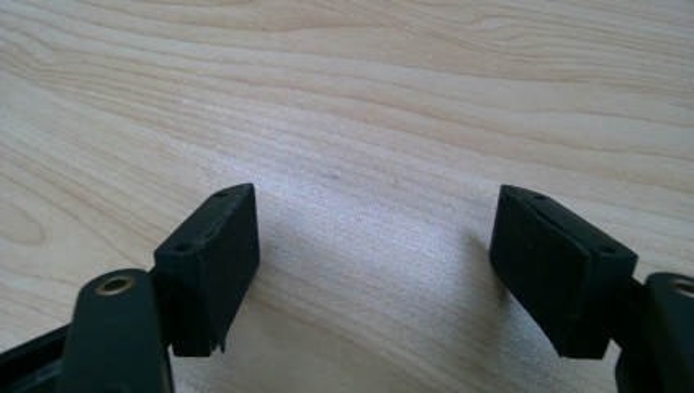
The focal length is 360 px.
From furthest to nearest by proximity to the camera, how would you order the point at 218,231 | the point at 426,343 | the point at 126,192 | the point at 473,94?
the point at 473,94
the point at 126,192
the point at 426,343
the point at 218,231

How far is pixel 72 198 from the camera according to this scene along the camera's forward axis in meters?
0.11

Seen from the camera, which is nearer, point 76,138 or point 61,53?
point 76,138

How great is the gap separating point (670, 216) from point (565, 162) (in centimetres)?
3.4

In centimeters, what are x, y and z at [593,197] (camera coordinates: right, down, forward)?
(8.0, 0.0, 11.4)

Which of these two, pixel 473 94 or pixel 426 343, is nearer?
pixel 426 343

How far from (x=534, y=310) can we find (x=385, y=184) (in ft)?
0.18

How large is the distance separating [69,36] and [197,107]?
0.07 m

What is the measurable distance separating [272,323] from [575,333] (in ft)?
0.23

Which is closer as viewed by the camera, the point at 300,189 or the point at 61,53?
the point at 300,189

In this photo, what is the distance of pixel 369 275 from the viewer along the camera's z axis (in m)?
0.10

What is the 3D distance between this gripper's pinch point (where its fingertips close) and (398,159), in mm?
22

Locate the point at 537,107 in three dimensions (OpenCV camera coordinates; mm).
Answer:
(71, -33, 132)

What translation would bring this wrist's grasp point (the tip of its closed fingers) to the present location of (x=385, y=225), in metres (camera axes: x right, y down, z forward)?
(0.003, 0.002, -0.003)

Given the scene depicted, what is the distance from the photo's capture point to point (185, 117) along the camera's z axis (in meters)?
0.13

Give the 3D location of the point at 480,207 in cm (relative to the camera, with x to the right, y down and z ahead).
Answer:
(4.2, 0.3, 11.2)

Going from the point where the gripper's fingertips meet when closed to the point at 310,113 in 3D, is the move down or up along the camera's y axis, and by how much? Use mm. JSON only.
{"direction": "up", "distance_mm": 37}

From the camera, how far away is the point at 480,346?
9.3cm

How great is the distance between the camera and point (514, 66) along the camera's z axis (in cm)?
14.2

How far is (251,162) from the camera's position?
12.0cm

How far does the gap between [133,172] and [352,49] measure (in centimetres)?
9.5

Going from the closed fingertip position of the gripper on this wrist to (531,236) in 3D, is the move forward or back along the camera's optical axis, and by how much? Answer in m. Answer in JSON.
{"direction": "back", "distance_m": 0.036}

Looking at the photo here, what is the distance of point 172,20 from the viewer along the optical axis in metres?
0.15

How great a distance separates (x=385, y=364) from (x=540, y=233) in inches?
1.95

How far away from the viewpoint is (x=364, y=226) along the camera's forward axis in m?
0.11

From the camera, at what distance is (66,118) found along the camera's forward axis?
12.9cm

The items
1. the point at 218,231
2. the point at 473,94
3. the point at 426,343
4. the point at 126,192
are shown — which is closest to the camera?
the point at 218,231
